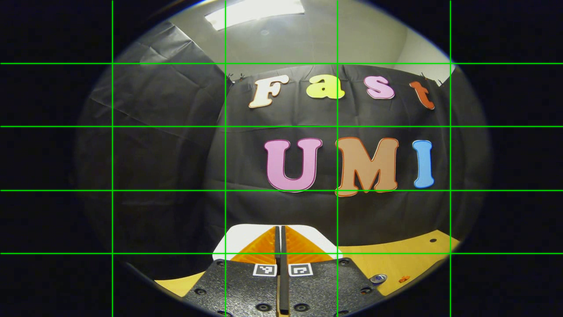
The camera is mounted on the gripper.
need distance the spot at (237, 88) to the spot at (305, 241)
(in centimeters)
~117.0 cm
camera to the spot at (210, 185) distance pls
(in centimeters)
~78.4 cm
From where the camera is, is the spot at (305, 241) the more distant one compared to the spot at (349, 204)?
Nope
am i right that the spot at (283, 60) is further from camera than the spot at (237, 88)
Yep
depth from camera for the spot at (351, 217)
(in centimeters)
~54.7 cm
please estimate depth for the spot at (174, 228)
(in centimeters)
~47.8 cm
